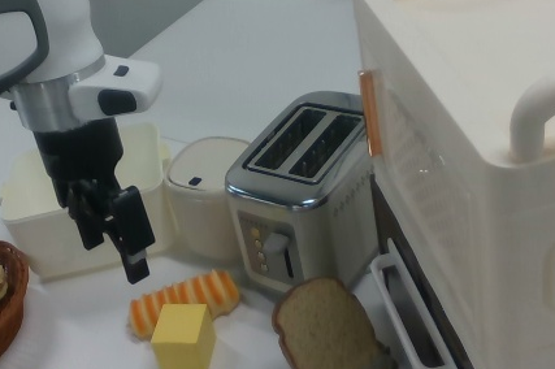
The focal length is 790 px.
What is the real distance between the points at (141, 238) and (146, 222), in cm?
1.8
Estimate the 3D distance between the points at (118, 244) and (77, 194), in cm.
6.7
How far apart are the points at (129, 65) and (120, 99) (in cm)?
4.4
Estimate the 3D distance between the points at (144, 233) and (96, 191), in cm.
5.7
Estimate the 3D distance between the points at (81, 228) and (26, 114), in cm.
17.0
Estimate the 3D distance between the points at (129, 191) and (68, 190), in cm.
8.5
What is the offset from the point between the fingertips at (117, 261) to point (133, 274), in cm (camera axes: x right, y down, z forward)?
1.9, 0.5, -4.7
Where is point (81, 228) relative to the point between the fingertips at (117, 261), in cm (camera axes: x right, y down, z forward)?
-3.9, -3.2, 1.7
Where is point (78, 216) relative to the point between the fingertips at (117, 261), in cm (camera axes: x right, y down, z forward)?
-4.1, -4.4, 1.3
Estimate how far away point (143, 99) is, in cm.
66.2
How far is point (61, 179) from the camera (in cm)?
70.8
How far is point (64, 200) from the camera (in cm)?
80.6
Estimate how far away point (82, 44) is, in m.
0.663
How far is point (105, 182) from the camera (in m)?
0.711
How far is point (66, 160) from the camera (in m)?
0.694
